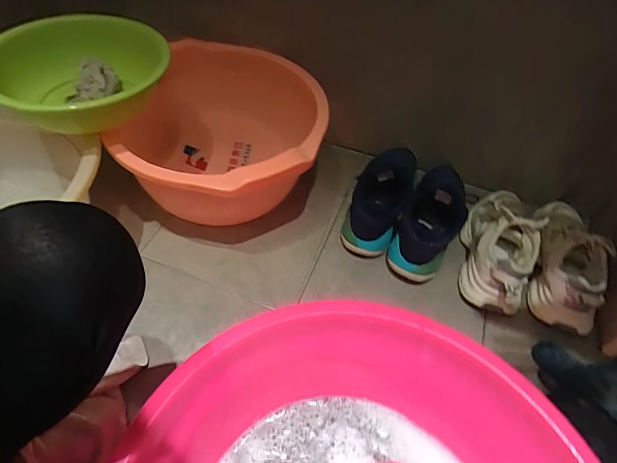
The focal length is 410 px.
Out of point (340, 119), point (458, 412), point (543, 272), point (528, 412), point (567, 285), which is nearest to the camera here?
point (528, 412)

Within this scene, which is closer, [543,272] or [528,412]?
[528,412]

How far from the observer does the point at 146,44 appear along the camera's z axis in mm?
678

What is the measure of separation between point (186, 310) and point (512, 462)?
0.49 metres

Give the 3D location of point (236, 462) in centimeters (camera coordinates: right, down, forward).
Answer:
(-9.2, 29.4, 51.2)

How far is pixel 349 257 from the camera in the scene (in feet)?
2.49

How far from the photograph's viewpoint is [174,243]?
742 mm

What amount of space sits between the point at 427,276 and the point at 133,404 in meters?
0.51

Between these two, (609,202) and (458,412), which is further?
(609,202)

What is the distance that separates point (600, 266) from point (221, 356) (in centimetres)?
62.3

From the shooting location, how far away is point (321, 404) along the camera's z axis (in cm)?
56.6

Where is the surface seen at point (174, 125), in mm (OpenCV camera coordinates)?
(-292, -229, 861)

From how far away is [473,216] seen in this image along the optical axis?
817 mm

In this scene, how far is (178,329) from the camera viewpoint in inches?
25.01

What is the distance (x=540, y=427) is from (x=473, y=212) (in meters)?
0.45

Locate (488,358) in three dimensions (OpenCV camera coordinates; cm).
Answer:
(20.8, 14.8, 48.8)

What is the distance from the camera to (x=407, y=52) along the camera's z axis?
58.6cm

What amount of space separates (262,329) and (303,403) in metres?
0.15

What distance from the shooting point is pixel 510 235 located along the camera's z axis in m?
0.72

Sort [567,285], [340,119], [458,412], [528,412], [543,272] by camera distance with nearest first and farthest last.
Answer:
[528,412] < [458,412] < [567,285] < [543,272] < [340,119]

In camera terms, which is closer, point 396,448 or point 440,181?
point 396,448

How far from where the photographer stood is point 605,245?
27.06 inches

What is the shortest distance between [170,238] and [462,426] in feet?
1.82
